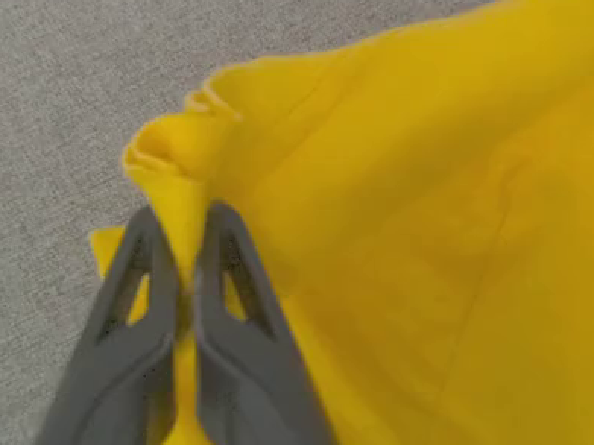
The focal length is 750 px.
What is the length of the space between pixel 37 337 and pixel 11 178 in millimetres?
50

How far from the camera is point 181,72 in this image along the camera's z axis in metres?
0.23

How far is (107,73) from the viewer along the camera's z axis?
0.751 feet

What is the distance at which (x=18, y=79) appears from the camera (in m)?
0.23

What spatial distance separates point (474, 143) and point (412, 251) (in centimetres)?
3.2

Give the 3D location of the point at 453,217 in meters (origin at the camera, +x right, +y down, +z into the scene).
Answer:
(0.039, -0.002, 0.200)

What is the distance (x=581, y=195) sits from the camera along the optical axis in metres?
0.20

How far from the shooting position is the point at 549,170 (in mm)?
206

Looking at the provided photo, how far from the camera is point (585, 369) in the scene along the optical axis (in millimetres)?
189

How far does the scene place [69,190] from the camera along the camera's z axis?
0.21 m

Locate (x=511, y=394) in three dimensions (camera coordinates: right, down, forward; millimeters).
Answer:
(48, 39, 186)

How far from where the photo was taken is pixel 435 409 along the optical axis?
0.605ft

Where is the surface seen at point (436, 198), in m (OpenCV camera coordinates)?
(0.035, -0.007, 0.199)

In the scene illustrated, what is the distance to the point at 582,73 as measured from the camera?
208 mm
